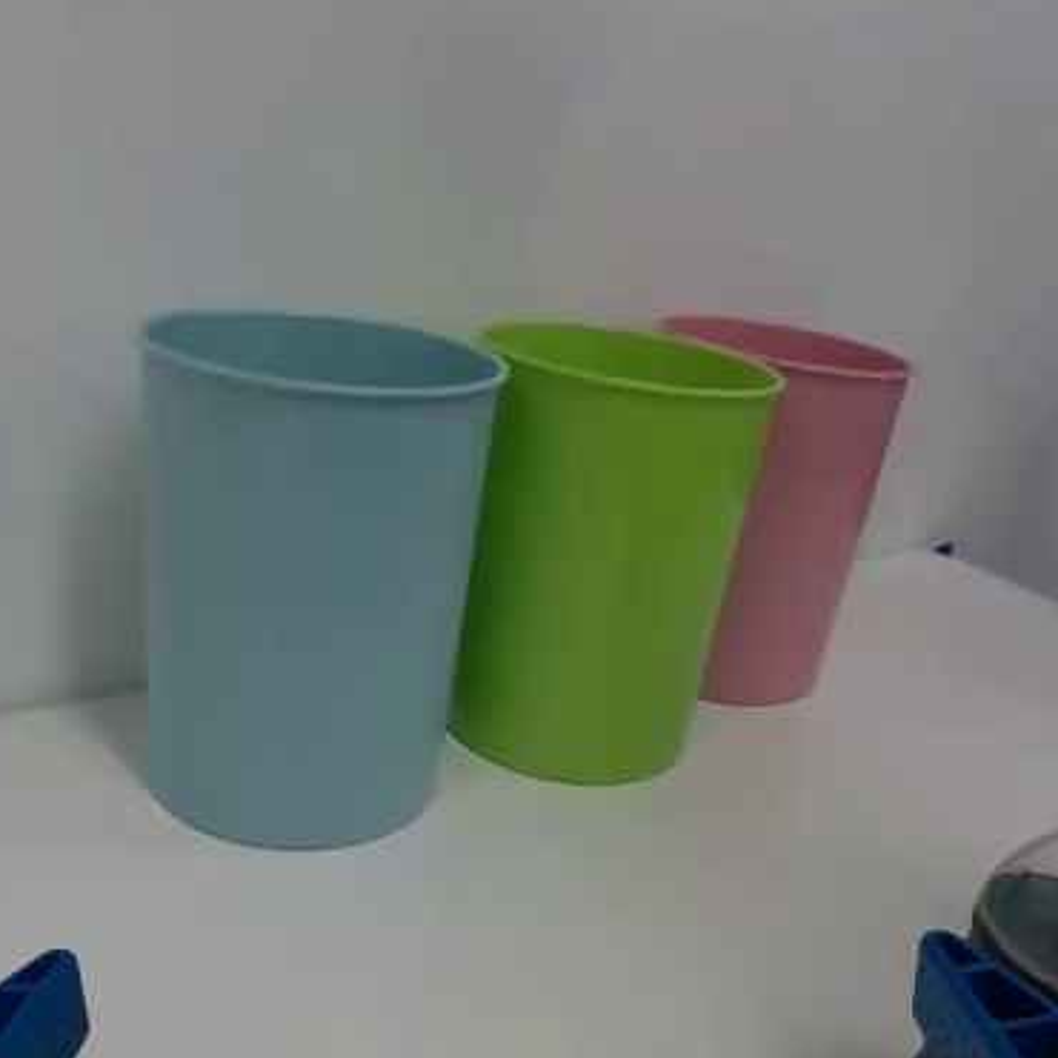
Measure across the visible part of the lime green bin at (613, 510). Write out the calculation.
Real size ~ 25.2 cm
Edges: (573, 782), (637, 331)
Size in the image = sqrt((637 - 573)**2 + (782 - 331)**2) = 456 px
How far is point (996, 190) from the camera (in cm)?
86.1
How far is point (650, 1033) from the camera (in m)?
0.426
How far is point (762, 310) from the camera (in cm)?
75.3
